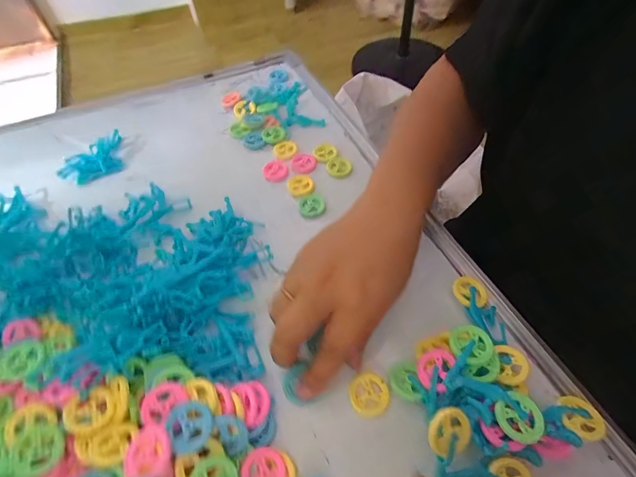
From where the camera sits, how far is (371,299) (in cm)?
24.6

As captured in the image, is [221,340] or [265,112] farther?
[265,112]

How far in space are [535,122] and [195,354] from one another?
0.446 metres

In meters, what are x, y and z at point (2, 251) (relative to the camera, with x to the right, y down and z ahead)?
(-0.307, 0.013, 0.342)

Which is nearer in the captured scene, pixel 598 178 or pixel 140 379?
pixel 140 379

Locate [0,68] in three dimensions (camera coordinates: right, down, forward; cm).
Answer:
(-166.4, -89.3, 184.2)

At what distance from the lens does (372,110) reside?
0.754m

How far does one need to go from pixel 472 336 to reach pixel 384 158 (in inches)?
6.26

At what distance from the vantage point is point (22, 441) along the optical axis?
0.231 meters

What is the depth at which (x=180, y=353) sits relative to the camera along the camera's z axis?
0.271m

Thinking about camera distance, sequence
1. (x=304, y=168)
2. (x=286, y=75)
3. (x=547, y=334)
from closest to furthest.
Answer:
(x=304, y=168) → (x=547, y=334) → (x=286, y=75)

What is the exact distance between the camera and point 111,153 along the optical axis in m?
0.439

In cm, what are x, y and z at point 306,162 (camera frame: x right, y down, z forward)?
(-1.4, -9.2, 42.1)

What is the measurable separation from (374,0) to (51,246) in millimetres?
1913

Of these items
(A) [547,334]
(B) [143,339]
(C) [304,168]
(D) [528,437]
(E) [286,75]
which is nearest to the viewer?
(D) [528,437]

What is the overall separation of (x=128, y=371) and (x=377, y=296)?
195mm

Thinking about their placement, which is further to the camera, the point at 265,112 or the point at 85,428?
the point at 265,112

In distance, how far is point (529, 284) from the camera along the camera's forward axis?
0.478m

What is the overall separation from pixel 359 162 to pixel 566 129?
24.9 cm

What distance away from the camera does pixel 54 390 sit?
24.6 centimetres

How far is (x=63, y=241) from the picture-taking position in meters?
0.325

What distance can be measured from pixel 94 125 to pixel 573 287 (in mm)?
685

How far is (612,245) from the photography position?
0.439 metres
